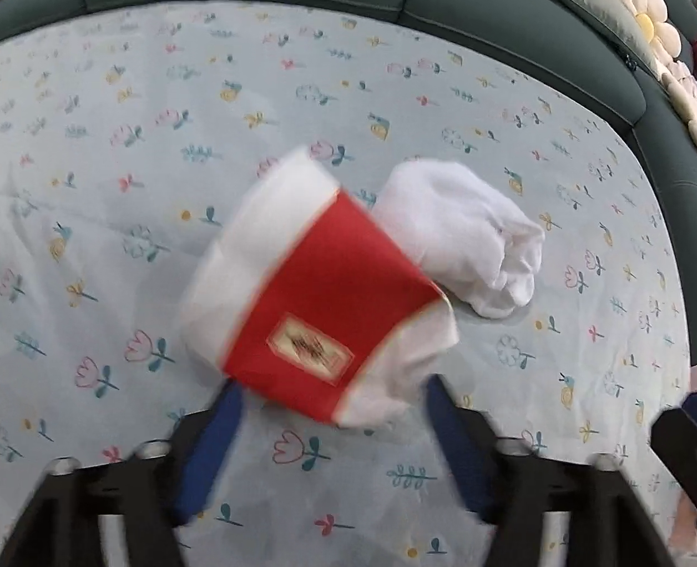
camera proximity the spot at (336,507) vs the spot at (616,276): spot at (336,507)
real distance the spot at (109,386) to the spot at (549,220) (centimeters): 27.0
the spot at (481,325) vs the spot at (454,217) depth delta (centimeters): 2.8
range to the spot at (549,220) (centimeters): 20.1
